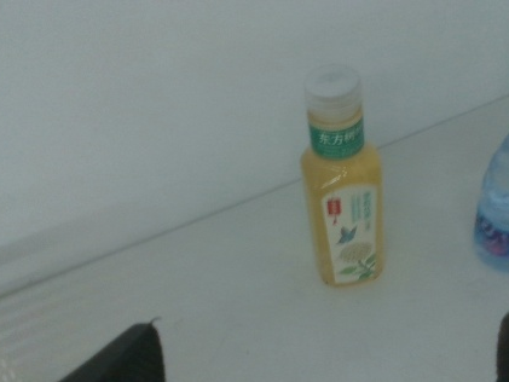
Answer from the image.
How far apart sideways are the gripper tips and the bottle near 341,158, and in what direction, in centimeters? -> 1.7 cm right.
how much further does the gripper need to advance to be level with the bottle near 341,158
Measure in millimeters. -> Estimated 288 mm.
